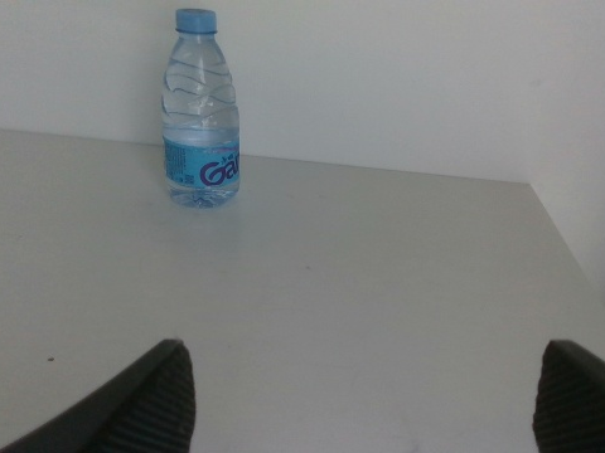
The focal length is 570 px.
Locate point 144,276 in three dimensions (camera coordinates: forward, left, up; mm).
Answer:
(421, 115, -36)

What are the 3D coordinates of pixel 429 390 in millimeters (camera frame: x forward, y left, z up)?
(329, -74, -96)

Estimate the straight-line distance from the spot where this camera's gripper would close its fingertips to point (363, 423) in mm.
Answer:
199

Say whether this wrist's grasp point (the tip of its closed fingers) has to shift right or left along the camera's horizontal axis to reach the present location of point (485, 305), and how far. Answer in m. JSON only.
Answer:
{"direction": "right", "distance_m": 0.122}

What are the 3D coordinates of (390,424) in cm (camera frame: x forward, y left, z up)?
(30.3, -4.7, -10.6)

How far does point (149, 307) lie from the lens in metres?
0.386

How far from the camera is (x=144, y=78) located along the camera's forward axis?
24.23 inches

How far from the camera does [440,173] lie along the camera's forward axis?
2.121ft

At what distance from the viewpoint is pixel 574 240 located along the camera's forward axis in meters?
0.677

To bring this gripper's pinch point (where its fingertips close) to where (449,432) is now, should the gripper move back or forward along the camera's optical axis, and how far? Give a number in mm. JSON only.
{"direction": "forward", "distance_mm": 183}

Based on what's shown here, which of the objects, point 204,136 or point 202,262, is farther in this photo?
point 204,136

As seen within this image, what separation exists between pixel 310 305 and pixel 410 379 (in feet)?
0.307

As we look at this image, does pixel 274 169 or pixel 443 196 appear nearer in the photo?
pixel 443 196

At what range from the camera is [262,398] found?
31.5cm

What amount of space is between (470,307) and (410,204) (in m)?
0.181

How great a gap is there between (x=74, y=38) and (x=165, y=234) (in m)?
0.261

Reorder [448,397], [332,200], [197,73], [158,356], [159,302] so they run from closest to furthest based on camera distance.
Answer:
1. [158,356]
2. [448,397]
3. [159,302]
4. [197,73]
5. [332,200]

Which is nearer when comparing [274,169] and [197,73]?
[197,73]

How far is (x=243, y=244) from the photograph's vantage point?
1.549 feet

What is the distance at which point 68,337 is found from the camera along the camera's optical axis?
0.354m

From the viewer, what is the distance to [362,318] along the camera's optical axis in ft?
1.272

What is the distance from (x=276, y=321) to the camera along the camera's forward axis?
38.0cm

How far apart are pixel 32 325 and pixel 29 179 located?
0.821 feet

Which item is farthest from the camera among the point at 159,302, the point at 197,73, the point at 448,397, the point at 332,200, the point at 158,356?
the point at 332,200

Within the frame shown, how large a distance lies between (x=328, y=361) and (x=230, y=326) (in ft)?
0.229

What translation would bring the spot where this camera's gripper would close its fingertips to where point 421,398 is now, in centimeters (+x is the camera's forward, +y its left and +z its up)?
(20.5, -5.5, -6.6)

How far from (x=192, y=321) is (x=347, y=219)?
201mm
